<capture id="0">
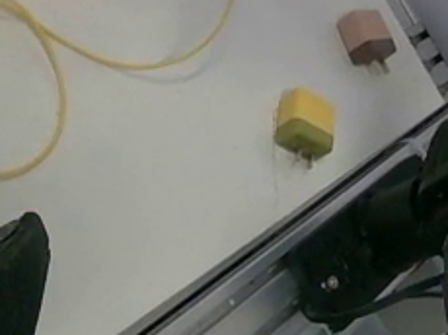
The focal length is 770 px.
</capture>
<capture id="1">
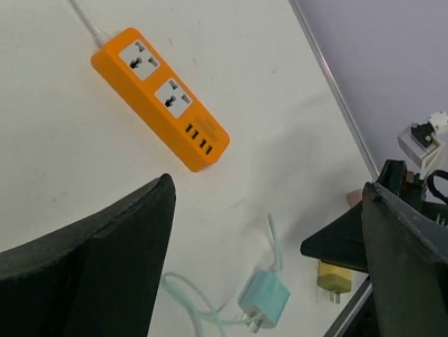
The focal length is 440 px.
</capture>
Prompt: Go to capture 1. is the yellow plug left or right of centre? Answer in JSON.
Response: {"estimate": "right"}

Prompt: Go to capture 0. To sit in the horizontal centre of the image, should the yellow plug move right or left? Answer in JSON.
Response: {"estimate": "left"}

